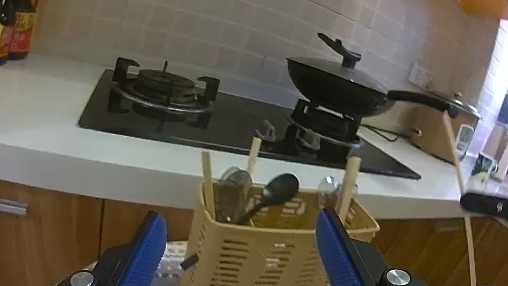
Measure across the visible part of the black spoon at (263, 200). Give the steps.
Actual size ≈ 6.2 cm
Edges: (245, 213), (297, 178)
Apparent size = √((297 - 245)² + (213 - 178)²) = 63 px
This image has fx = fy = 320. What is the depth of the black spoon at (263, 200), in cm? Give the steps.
Distance from the camera = focal length · actual size / apparent size = 320 · 6.2 / 63 = 31.5 cm
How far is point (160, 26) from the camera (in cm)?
85.8
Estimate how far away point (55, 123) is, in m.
0.389
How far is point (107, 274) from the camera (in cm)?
7.8
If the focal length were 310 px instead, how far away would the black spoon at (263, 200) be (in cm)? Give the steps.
Distance from the camera = focal length · actual size / apparent size = 310 · 6.2 / 63 = 30.5 cm
